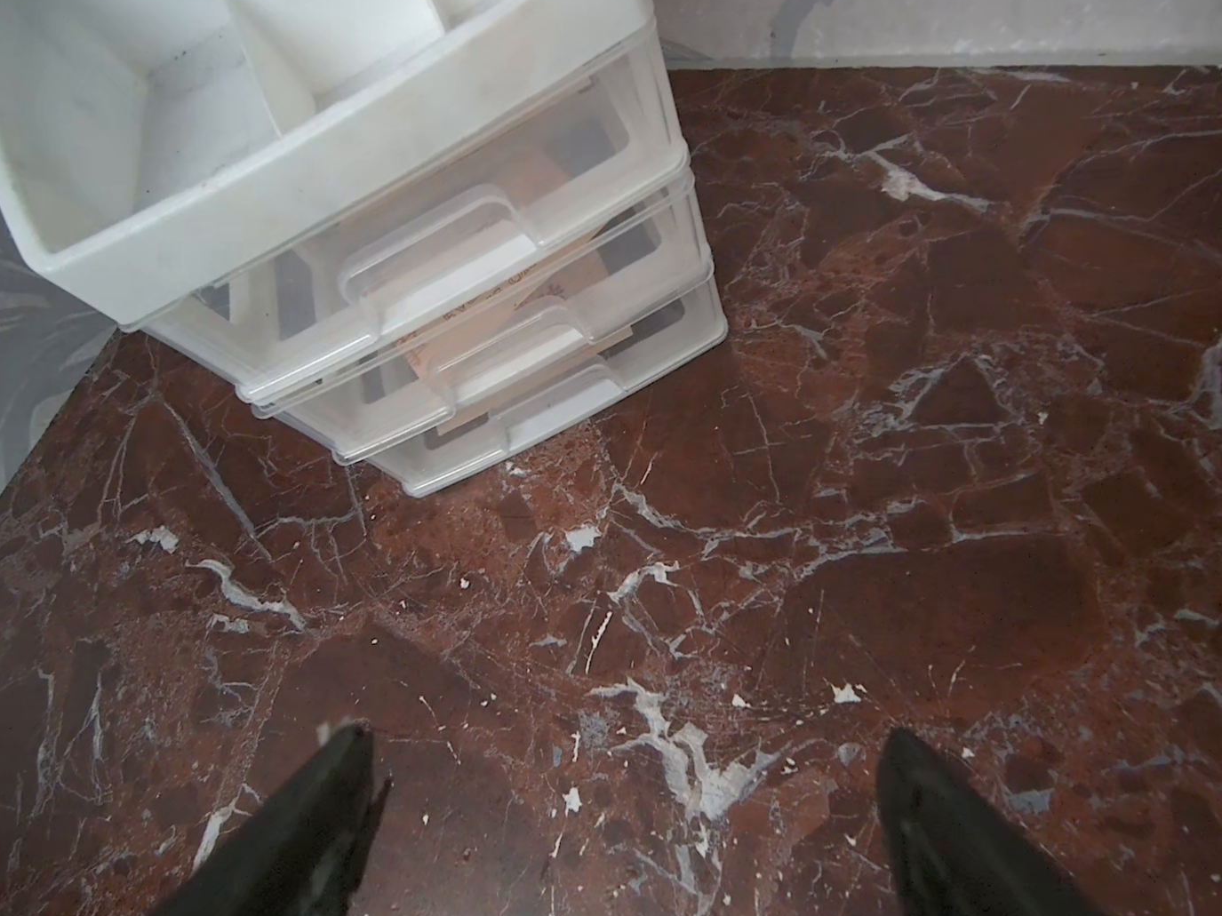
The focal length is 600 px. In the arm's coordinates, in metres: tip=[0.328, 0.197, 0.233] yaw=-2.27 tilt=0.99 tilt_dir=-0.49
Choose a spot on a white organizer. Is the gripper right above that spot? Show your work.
White organizer: pixel (682, 327)
Going straight down, the gripper lands at: (766, 757)
Offset right in the picture ≈ -0.023 m
Offset up in the picture ≈ 0.212 m
Picture right, in the arm's axes = (cos(yaw), sin(yaw)) = (cos(-2.27), sin(-2.27)) = (-0.644, -0.765)
Picture up, in the arm's axes = (-sin(yaw), cos(yaw)) = (0.765, -0.644)
Move = offset right × picture right + offset up × picture up = -0.023 × (-0.644, -0.765) + 0.212 × (0.765, -0.644) = (0.177, -0.119) m
Target = tip + move = (0.328, 0.197) + (0.177, -0.119) = (0.505, 0.078) m
Length of the move = √(0.177² + (-0.119)²) = 0.213 m
Lined up (within 0.02 m)? 0.213 ≥ 0.02, so no
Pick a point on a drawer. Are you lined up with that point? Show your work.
Drawer: pixel (280, 323)
Going straight down, the gripper lands at: (766, 757)
Offset right in the picture ≈ -0.175 m
Offset up in the picture ≈ 0.154 m
Picture right, in the arm's axes = (cos(yaw), sin(yaw)) = (cos(-2.27), sin(-2.27)) = (-0.644, -0.765)
Picture up, in the arm's axes = (-sin(yaw), cos(yaw)) = (0.765, -0.644)
Move = offset right × picture right + offset up × picture up = -0.175 × (-0.644, -0.765) + 0.154 × (0.765, -0.644) = (0.231, 0.035) m
Target = tip + move = (0.328, 0.197) + (0.231, 0.035) = (0.559, 0.232) m
Length of the move = √(0.231² + 0.035²) = 0.234 m
Lined up (within 0.02 m)? 0.234 ≥ 0.02, so no
